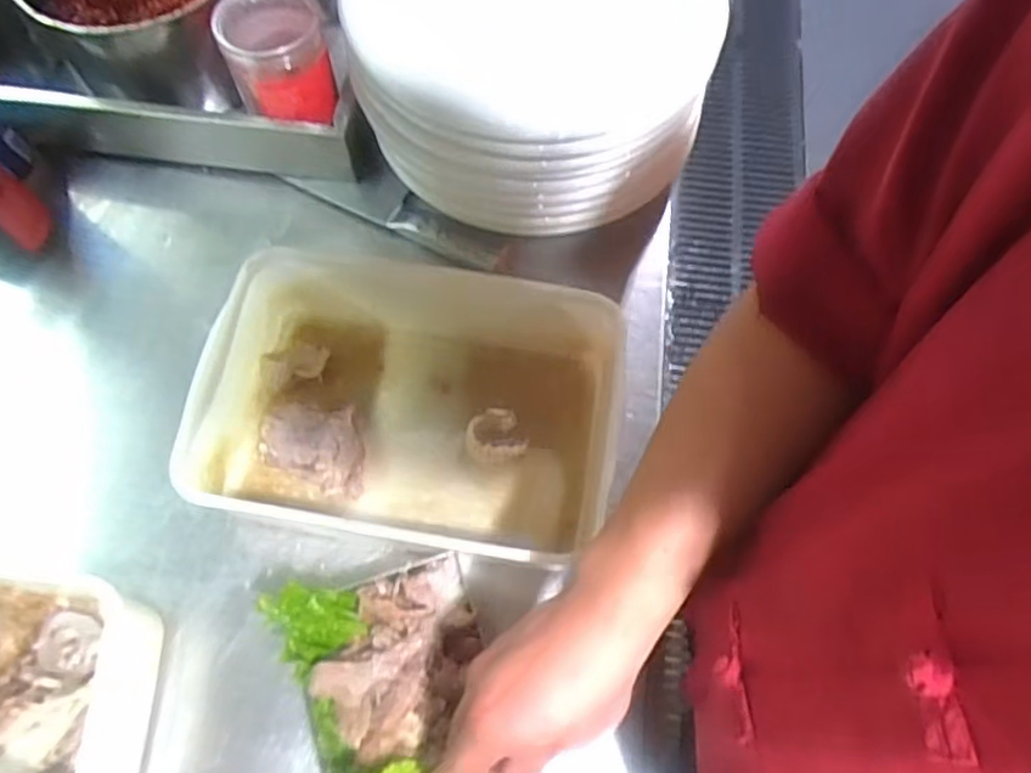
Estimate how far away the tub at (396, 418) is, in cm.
59.1
